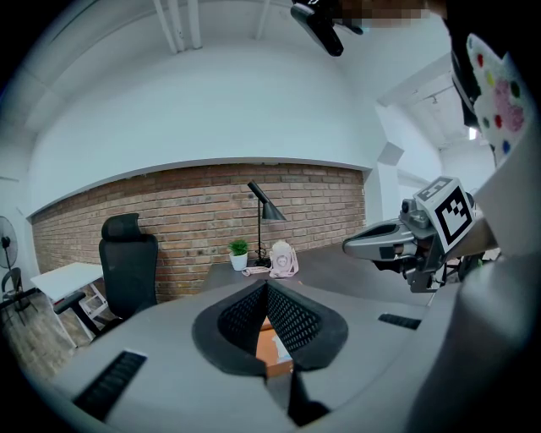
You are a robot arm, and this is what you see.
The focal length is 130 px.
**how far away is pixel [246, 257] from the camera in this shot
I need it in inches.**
roughly 29.3 inches

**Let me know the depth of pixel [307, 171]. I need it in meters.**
roughly 0.993 meters

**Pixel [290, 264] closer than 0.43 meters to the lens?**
nope

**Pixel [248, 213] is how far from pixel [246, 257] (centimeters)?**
roughly 30.7 centimeters

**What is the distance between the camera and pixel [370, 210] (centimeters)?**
roughly 110.6 centimeters

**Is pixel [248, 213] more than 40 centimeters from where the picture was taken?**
yep

